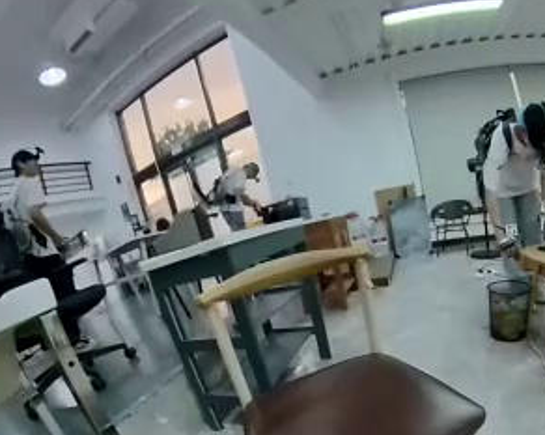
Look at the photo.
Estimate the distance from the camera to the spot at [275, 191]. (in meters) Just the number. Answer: 4.95
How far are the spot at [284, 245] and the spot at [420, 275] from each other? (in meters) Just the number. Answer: 2.04
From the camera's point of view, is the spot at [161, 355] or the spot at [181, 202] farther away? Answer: spot at [181, 202]
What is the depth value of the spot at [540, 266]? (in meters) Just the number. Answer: 0.92
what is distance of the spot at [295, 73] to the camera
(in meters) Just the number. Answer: 3.75
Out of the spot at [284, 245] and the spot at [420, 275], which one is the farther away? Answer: spot at [420, 275]
